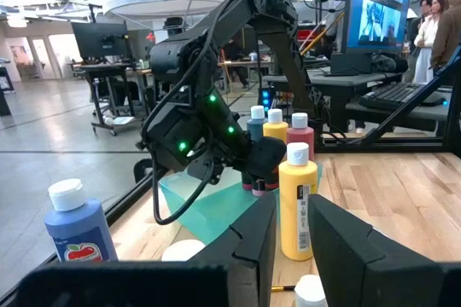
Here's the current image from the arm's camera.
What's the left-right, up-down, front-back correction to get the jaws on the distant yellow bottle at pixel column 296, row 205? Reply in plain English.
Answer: For the tool tip to get to the distant yellow bottle at pixel column 296, row 205, move it 28 mm right, 128 mm down and 221 mm forward.
